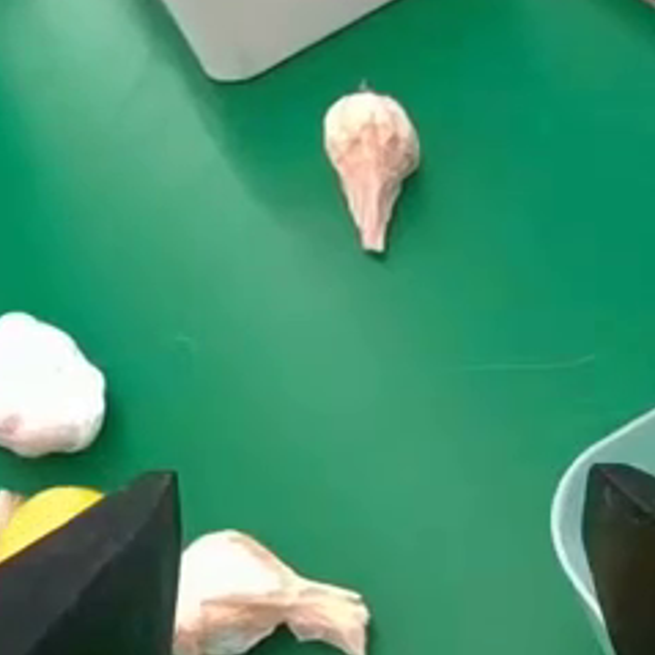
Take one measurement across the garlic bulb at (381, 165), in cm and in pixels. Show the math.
True span ~ 3.5 cm
Edge pixels: (343, 181), (417, 152)
Span in the image = sqrt((417 - 343)**2 + (181 - 152)**2) = 79 px
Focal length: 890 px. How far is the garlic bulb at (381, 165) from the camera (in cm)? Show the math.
Depth = focal length * true span / span in the image = 890 * 3.5 / 79 = 39.4 cm
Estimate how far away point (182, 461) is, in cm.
35.5
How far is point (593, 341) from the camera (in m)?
0.328
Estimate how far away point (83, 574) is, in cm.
7.7
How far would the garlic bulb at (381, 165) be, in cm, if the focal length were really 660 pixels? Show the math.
Depth = focal length * true span / span in the image = 660 * 3.5 / 79 = 29.2 cm
